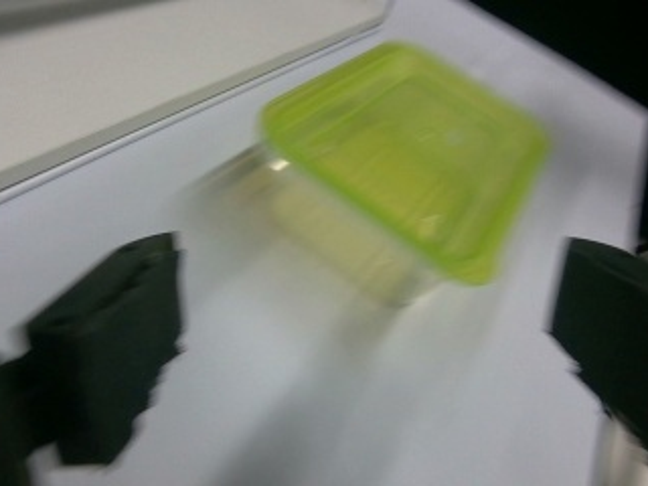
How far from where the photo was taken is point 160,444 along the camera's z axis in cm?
13.8

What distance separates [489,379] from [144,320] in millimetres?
162

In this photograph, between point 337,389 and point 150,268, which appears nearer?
point 150,268

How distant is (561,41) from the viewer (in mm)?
527

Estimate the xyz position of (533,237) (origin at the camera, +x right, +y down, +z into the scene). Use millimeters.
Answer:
(128, -3, 266)

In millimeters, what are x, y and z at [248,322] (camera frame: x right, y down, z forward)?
(-30, 32, 174)

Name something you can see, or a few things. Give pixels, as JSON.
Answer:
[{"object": "yellow-green lid", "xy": [403, 152]}]

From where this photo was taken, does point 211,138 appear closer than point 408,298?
No

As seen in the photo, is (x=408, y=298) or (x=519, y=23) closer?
(x=408, y=298)

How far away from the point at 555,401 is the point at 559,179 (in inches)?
7.34

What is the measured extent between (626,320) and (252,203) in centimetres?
16.8

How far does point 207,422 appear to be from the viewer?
14.7 centimetres

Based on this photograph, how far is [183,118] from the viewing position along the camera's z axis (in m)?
0.235

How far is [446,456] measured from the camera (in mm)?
164

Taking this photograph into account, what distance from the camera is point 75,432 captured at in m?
0.063

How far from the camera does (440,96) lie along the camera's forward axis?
0.851ft

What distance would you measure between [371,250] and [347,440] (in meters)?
0.093

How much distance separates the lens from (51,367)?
6.1 centimetres
